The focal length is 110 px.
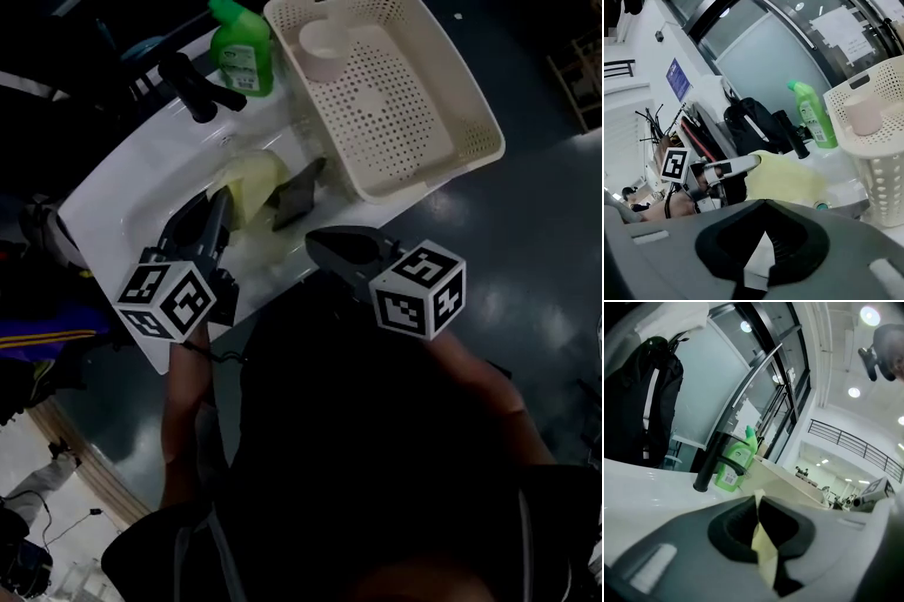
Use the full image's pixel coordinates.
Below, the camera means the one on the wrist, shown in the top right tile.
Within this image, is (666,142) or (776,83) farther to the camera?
(776,83)

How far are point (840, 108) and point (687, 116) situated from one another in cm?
107.0

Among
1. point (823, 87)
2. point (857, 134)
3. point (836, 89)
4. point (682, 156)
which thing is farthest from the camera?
point (823, 87)

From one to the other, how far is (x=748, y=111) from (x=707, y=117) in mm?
302

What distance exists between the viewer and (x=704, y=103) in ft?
2.708

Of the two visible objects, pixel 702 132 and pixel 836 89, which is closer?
pixel 836 89

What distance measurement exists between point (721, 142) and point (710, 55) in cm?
126.1

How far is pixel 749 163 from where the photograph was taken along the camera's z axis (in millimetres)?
201

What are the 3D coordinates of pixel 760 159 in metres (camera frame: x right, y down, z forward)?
(0.012, 0.018, 0.210)

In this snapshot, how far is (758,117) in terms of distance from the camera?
650mm

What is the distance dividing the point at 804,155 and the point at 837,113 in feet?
0.592

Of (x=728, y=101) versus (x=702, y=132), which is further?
(x=702, y=132)

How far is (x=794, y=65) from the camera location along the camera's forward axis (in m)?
0.866

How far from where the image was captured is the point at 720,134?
748 mm

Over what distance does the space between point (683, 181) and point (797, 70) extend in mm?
1226

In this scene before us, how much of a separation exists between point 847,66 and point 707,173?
1312 mm

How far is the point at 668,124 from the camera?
1.407 metres

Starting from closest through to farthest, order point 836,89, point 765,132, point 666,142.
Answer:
point 836,89
point 765,132
point 666,142

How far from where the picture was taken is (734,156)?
76.9 cm

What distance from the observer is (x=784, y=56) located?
85.9cm

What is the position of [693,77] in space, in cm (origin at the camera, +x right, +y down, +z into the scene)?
(-63.9, -72.5, 92.8)

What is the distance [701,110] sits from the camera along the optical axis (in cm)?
75.7

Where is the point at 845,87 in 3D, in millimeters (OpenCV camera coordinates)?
(279, -194, 240)
